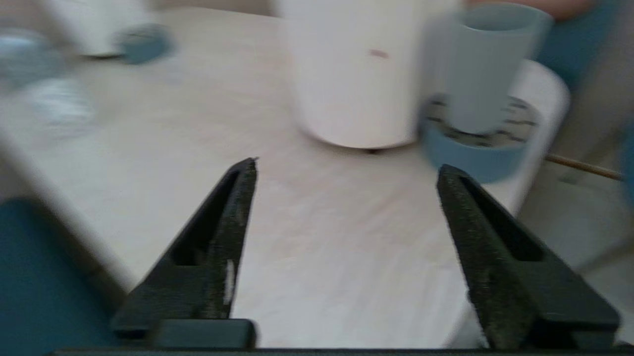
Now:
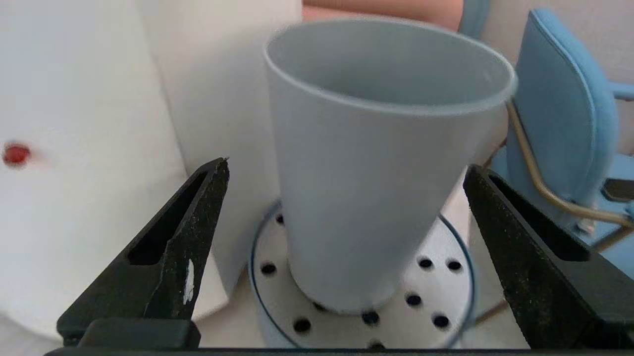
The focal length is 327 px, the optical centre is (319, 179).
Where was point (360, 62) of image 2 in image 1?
[489, 20]
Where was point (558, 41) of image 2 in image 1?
out of view
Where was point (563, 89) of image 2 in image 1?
out of view
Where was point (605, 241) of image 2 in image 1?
out of view
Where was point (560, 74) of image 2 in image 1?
out of view
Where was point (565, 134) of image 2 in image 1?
out of view
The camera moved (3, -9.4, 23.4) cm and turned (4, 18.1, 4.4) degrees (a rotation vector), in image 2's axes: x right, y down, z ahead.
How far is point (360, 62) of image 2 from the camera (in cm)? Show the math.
Match in image 1: (489, 20)
Lens distortion: small
Corrected for the turn = (489, 20) rotated by (-4, -18.1, -4.4) degrees = (360, 54)
Shift in y = 54 − 62 = -8 px, too small to triangulate
Depth ≈ 14.1 cm
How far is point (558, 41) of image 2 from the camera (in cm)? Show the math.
Match in image 1: out of view, so can't triangulate
Depth ≈ 56.3 cm
